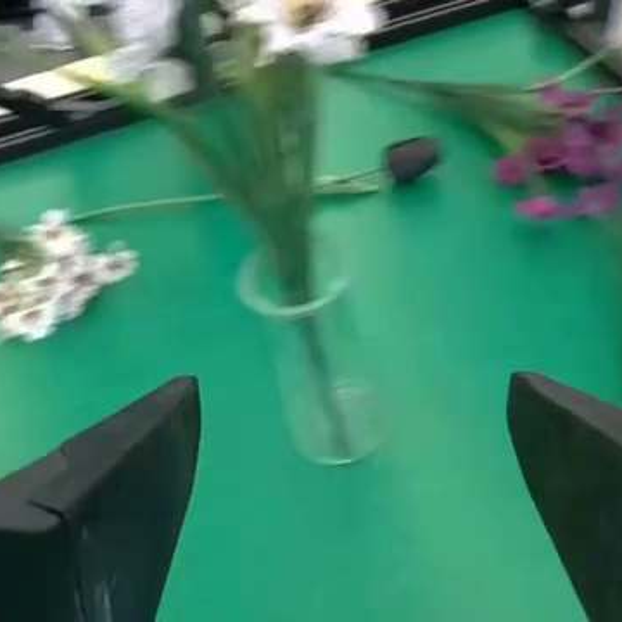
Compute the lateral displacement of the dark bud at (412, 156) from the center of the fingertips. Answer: right: 81 millimeters
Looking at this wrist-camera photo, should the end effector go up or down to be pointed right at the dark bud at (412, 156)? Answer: up
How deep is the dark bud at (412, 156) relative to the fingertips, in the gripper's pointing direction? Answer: 352 millimeters
